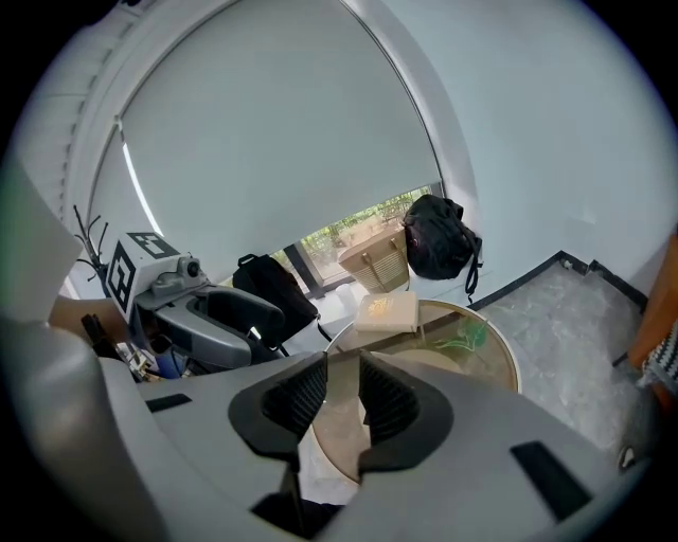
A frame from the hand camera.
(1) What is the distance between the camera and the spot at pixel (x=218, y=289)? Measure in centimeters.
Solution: 17.3
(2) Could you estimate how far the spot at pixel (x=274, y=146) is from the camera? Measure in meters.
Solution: 0.634
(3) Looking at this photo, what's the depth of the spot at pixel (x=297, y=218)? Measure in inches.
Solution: 31.7
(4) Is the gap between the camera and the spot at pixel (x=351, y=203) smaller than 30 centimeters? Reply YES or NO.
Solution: NO
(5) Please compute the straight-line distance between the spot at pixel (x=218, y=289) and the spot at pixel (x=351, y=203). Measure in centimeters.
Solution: 74.0
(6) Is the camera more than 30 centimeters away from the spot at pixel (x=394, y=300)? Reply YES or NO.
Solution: YES
